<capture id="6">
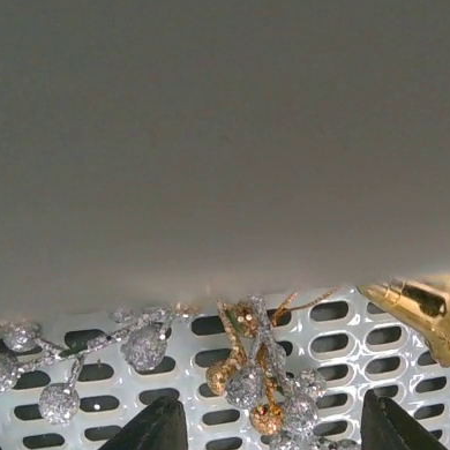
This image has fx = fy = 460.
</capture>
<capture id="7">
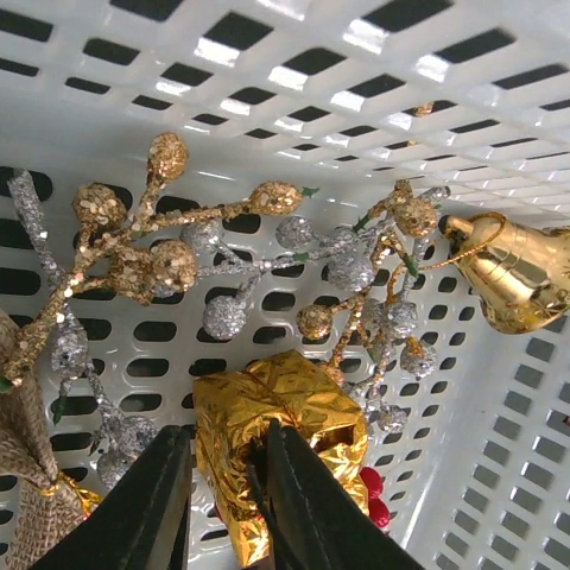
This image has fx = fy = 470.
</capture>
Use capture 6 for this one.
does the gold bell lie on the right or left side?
right
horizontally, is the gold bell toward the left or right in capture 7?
right
